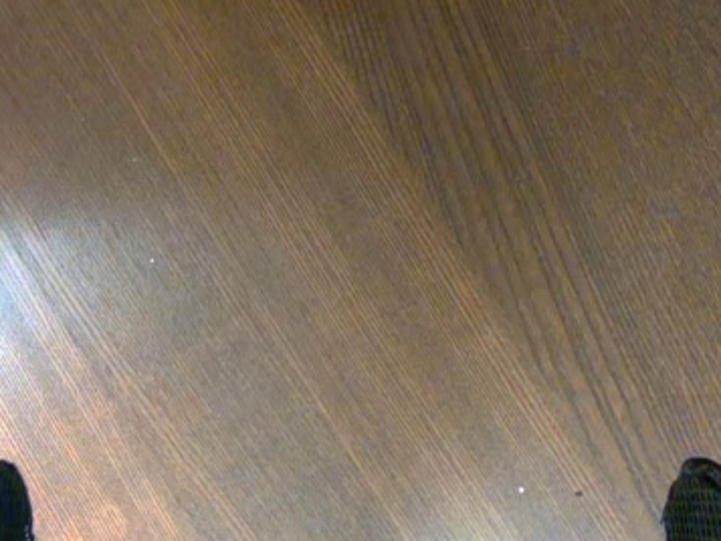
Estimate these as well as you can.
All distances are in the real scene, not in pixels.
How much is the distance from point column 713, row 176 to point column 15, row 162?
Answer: 32.9 centimetres
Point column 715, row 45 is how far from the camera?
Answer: 25.8 centimetres
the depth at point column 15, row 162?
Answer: 33.3 centimetres
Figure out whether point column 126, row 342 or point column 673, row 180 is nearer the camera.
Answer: point column 673, row 180
